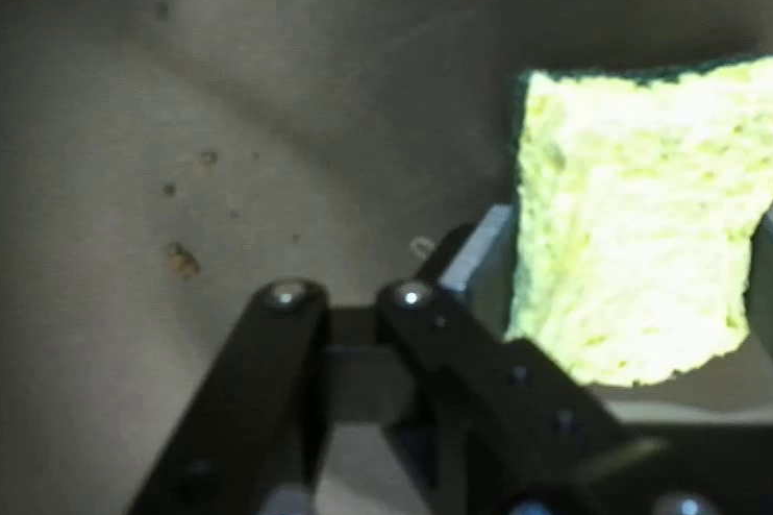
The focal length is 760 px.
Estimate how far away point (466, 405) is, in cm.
9.6
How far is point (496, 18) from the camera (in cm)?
14.3
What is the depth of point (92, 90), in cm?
14.4
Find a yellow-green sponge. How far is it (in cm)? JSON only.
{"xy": [653, 215], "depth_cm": 14.2}
